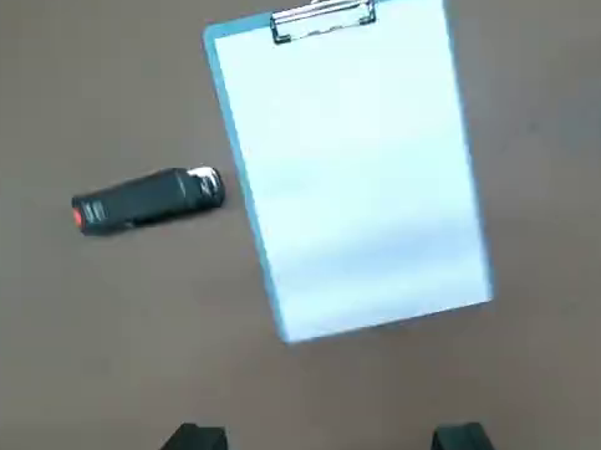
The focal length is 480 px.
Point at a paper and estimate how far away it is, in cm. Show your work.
Pixel: (347, 160)
Edge pixels: (240, 184), (466, 136)
Span in the image = √((466 − 240)² + (184 − 136)²) = 231 px
Physical span ≈ 22.2 cm
Depth = focal length × physical span / span in the image = 480 × 22.2 / 231 = 46.1 cm
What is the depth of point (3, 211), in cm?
46.7
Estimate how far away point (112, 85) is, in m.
0.445
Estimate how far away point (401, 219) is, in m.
0.473
